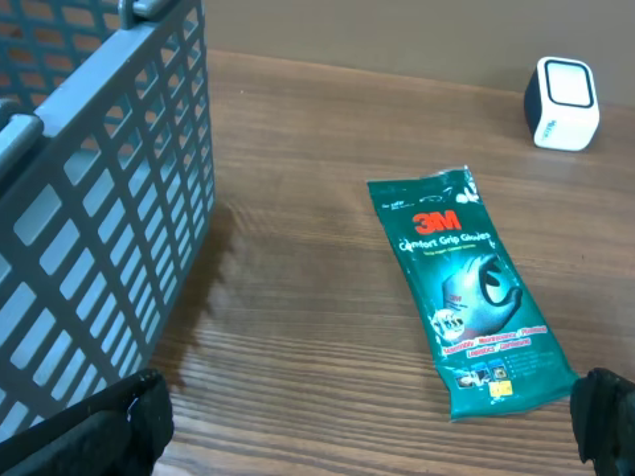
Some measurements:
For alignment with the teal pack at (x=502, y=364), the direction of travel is right.
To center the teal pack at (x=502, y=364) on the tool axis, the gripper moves 11.3 centimetres right and 20.4 centimetres down.
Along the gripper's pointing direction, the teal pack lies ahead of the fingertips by 23.2 centimetres.
